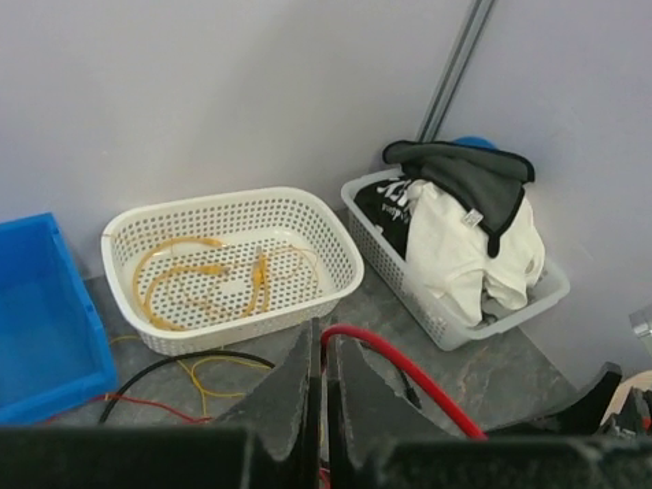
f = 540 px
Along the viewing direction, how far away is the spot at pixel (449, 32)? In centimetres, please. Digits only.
88.6

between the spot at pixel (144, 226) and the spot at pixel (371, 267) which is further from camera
spot at pixel (371, 267)

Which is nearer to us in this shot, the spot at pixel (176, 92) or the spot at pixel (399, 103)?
spot at pixel (176, 92)

